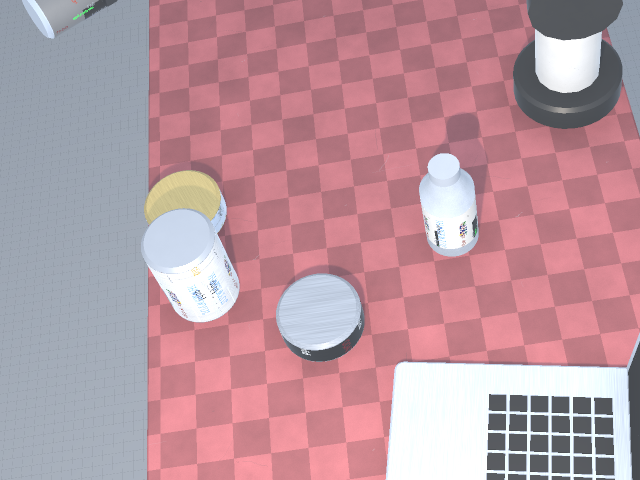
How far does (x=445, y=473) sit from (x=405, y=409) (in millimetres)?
73

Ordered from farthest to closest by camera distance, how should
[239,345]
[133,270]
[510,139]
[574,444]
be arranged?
[133,270]
[510,139]
[239,345]
[574,444]

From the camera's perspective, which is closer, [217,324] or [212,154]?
[217,324]

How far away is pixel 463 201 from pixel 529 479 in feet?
0.868

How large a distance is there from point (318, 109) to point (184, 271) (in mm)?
305

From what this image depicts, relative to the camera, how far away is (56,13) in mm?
1042

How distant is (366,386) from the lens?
1.055 m

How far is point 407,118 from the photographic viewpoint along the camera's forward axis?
3.990ft

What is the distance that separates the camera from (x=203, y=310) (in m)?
1.099

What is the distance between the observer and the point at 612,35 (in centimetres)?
201.6

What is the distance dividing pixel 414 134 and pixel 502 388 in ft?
1.058

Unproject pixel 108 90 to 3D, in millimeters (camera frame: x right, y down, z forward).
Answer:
(-420, -297, 2162)

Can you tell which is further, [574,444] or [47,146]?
[47,146]

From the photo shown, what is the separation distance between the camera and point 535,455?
3.206 ft

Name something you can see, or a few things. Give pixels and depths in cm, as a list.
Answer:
- can (320, 317): 106.3 cm

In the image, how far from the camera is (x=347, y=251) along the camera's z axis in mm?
1139

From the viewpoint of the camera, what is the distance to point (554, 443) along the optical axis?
980 millimetres

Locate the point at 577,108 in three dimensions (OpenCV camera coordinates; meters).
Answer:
(0.270, -0.138, 1.142)
